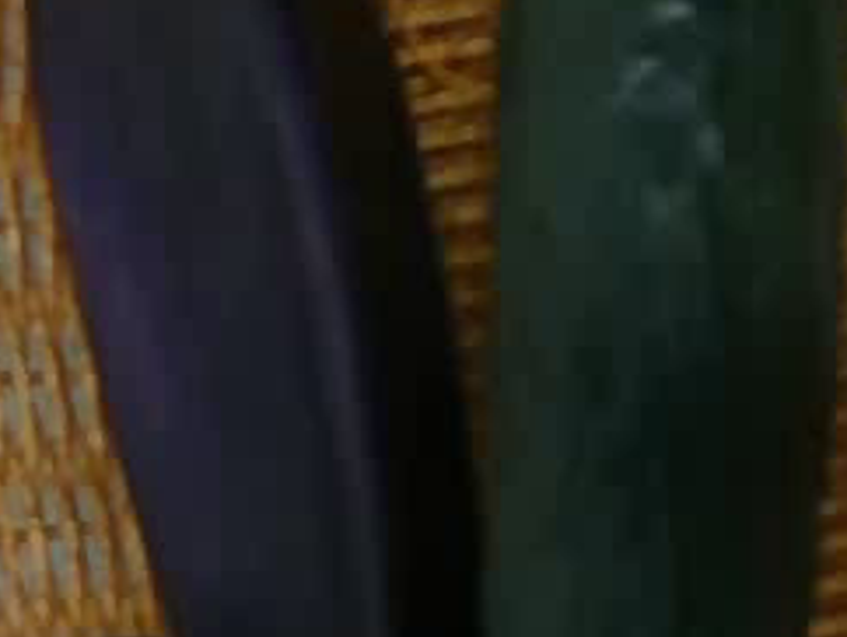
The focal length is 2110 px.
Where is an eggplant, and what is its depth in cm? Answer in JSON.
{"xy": [225, 246], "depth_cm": 26.5}
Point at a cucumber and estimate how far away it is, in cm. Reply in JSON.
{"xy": [684, 316], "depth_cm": 22.1}
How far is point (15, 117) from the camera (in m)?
0.30
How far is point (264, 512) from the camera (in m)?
0.26
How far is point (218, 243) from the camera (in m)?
0.27
